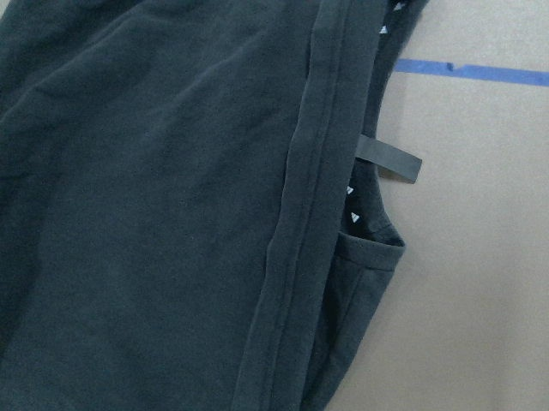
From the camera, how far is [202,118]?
0.274 m

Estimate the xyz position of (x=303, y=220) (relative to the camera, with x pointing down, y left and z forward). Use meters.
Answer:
(0.010, -0.017, 0.246)

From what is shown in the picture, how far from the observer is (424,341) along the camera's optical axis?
0.740ft

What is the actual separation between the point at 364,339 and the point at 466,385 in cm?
5.9

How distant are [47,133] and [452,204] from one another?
0.282 meters

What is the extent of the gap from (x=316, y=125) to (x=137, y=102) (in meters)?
0.128

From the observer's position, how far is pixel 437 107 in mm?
255

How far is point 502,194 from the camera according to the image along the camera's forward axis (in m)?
0.238

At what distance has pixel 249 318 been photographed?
0.783 feet

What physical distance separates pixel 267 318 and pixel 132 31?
0.756 feet

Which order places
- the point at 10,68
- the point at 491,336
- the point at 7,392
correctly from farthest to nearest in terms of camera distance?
the point at 10,68 > the point at 7,392 > the point at 491,336

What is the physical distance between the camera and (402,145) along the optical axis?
0.253 m

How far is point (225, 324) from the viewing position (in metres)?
0.240

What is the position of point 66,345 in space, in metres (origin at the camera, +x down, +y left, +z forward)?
(0.090, 0.133, 0.251)

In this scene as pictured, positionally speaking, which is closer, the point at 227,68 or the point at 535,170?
the point at 535,170

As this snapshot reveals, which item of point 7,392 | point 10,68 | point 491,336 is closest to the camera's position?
point 491,336

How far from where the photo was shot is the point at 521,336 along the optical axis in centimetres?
21.9

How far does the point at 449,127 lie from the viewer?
25.1 centimetres

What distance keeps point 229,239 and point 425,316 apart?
0.126m

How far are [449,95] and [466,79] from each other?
0.61 inches

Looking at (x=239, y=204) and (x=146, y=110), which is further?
(x=146, y=110)

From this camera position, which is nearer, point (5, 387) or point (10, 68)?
point (5, 387)

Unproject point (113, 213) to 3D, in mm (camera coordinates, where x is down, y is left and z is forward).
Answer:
(6, 109, 267)
